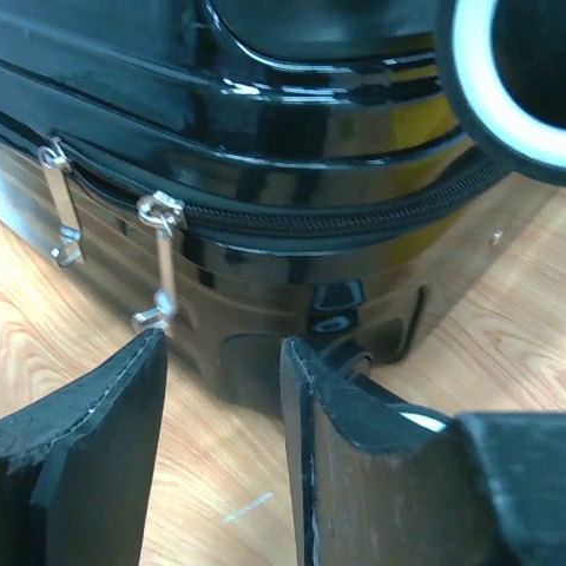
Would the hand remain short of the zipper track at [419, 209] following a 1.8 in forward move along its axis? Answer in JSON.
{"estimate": false}
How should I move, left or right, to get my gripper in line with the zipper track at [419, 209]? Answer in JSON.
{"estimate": "right"}
